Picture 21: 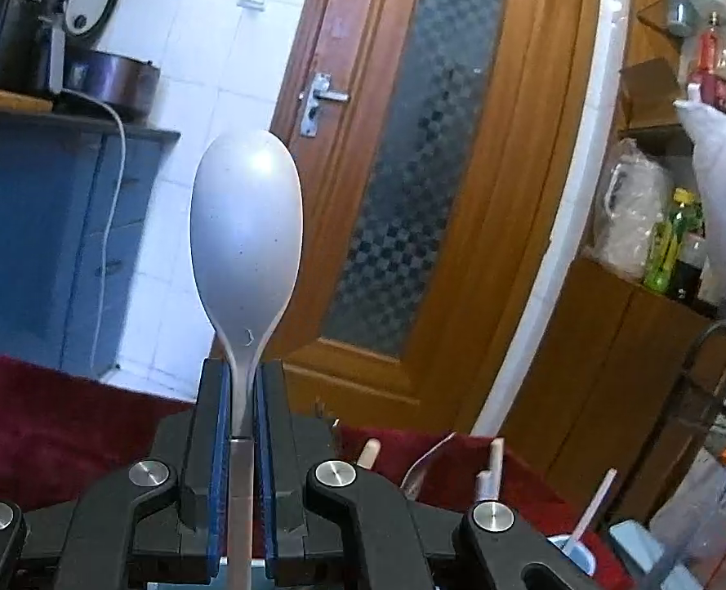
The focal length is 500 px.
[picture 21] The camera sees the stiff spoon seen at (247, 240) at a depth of 0.114 metres.
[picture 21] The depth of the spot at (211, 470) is 0.081 metres.
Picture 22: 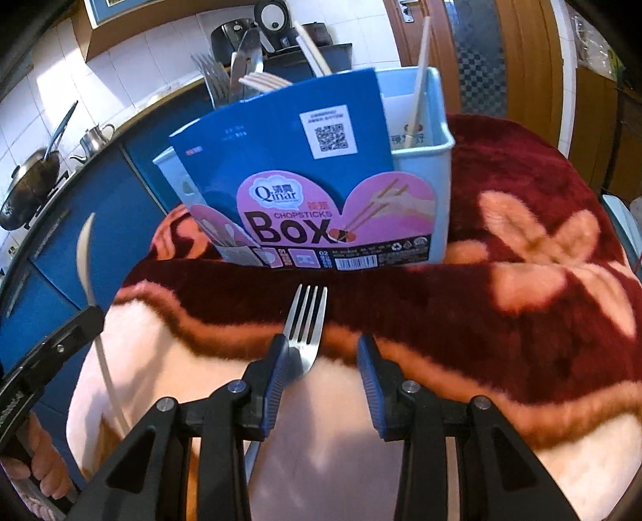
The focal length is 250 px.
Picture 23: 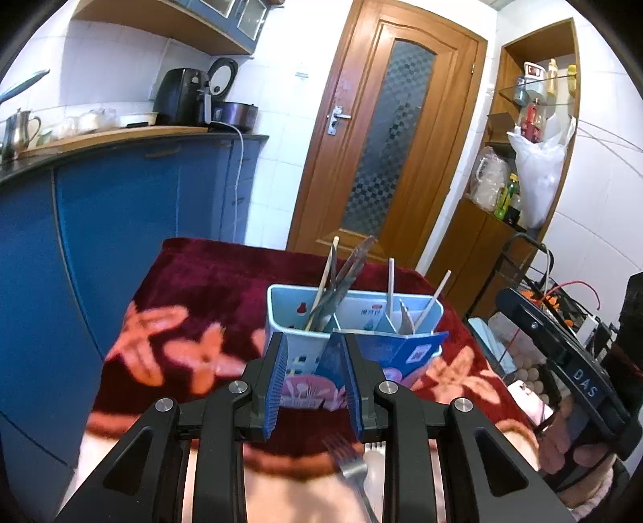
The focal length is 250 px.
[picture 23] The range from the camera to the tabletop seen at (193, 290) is 0.334 metres.
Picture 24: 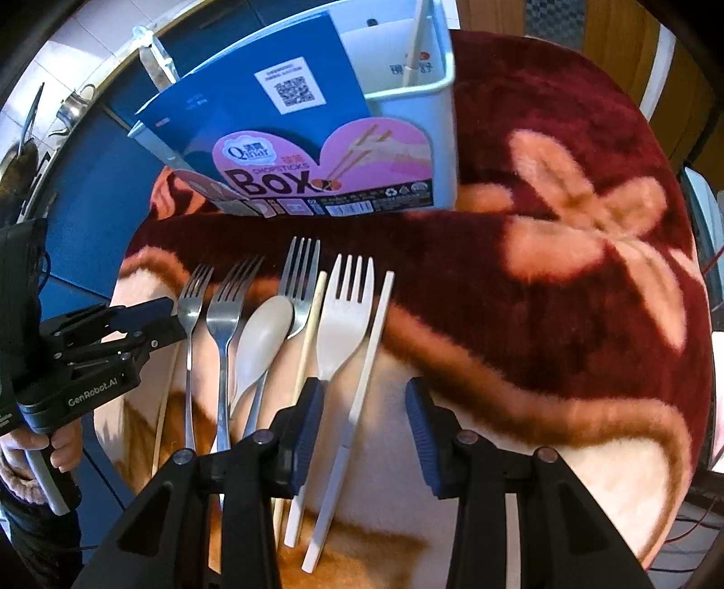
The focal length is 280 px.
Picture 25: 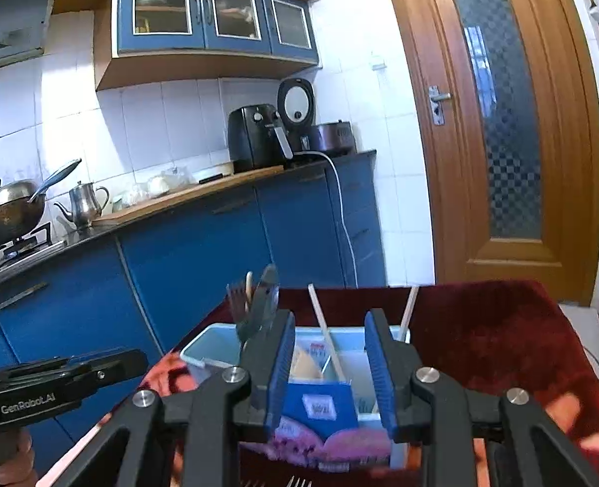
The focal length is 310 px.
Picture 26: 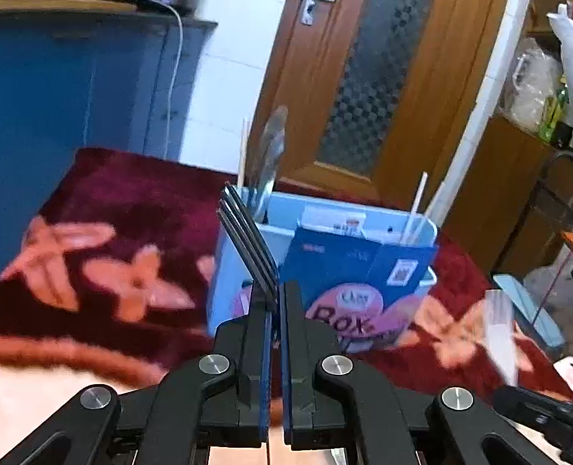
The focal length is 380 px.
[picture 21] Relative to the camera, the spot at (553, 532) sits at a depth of 0.393 metres.
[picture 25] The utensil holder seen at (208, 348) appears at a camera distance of 0.280 metres.
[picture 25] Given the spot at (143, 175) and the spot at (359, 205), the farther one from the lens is the spot at (359, 205).
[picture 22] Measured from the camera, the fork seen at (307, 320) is 0.137 metres away.
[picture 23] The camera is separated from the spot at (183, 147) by 0.643 metres.
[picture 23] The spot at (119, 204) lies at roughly 0.467 metres from the camera.
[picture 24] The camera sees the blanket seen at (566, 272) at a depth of 0.112 metres.
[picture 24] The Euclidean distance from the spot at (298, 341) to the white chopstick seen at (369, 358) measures 0.040 metres.
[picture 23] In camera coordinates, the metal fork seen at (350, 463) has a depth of 0.173 metres.
